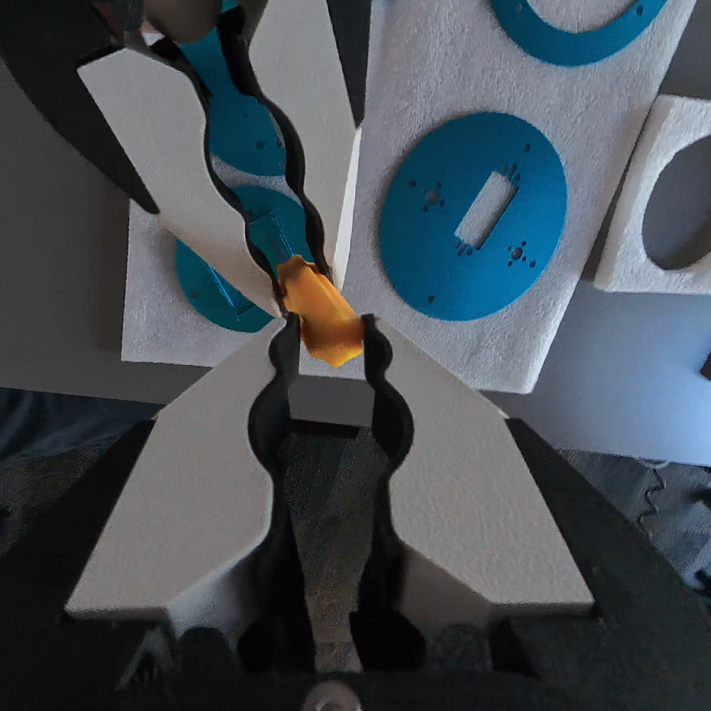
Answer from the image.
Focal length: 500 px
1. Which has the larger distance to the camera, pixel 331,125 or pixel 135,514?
Pixel 331,125, it's more distant.
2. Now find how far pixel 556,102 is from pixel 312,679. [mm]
That's roughly 314 mm.
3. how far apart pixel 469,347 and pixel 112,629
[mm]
About 305 mm apart.
